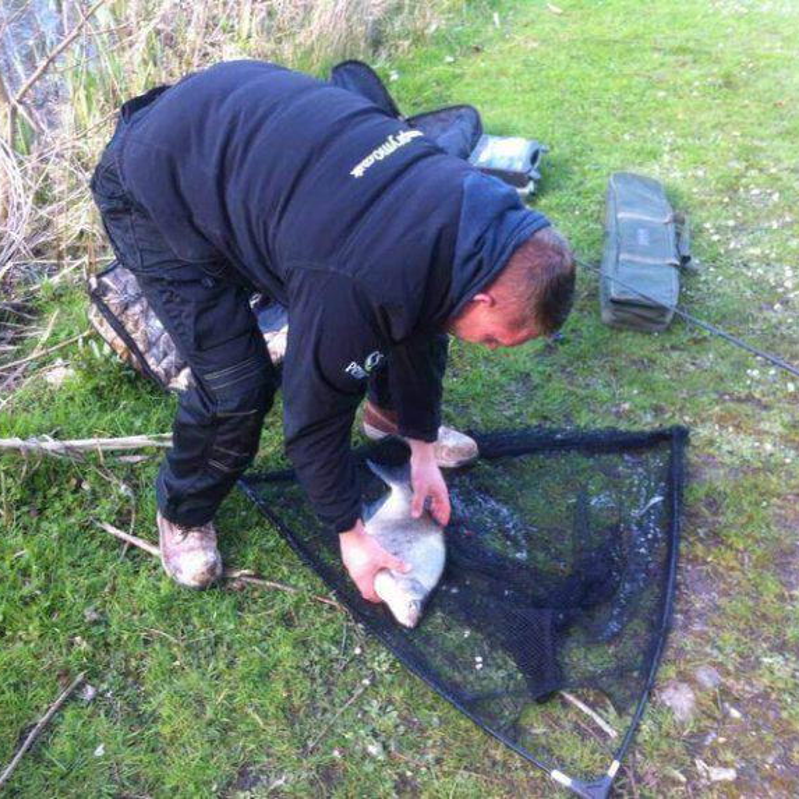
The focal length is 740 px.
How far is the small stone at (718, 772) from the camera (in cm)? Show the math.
Edge pixels: (694, 764), (737, 775)
Actual size ~ 12.2 cm
Size in pixels = sqrt((737 - 694)**2 + (775 - 764)**2) = 44 px
Depth = focal length * actual size / size in pixels = 740 * 12.2 / 44 = 205.2 cm
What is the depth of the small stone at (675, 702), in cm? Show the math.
Edge pixels: (677, 682), (677, 721)
Actual size ~ 11.6 cm
Size in pixels = 721 - 682 = 39 px
Depth = focal length * actual size / size in pixels = 740 * 11.6 / 39 = 220.1 cm
